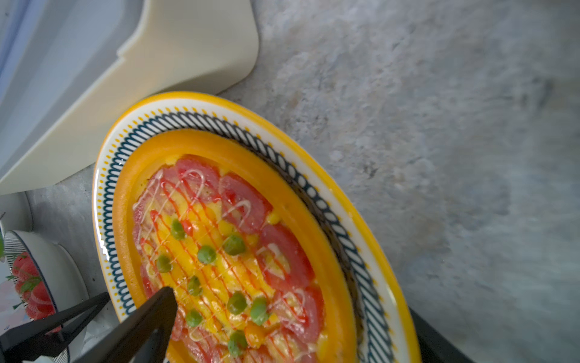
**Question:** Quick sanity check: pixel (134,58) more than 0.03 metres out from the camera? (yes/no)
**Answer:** yes

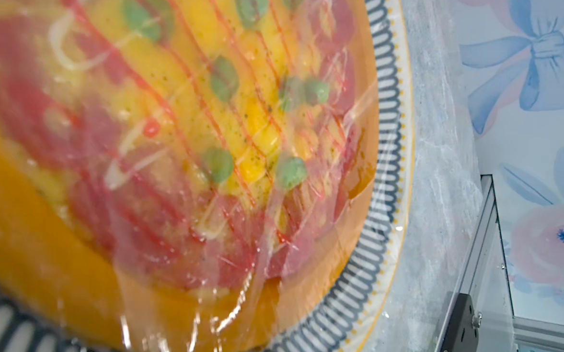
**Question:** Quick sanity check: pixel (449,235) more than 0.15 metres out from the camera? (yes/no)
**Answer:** yes

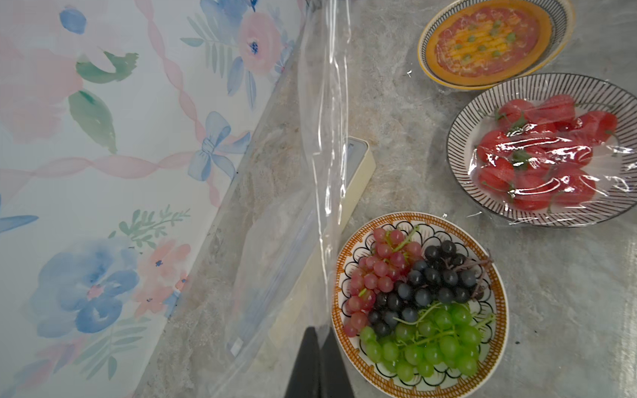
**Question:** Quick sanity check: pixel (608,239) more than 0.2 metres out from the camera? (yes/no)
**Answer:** yes

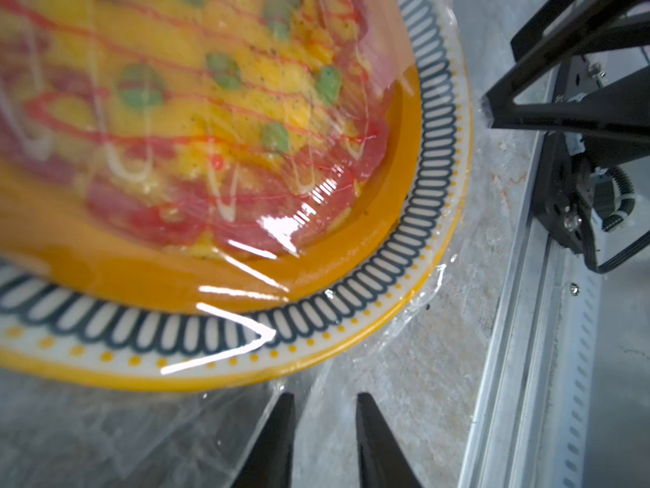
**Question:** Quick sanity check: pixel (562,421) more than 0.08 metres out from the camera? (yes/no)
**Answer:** yes

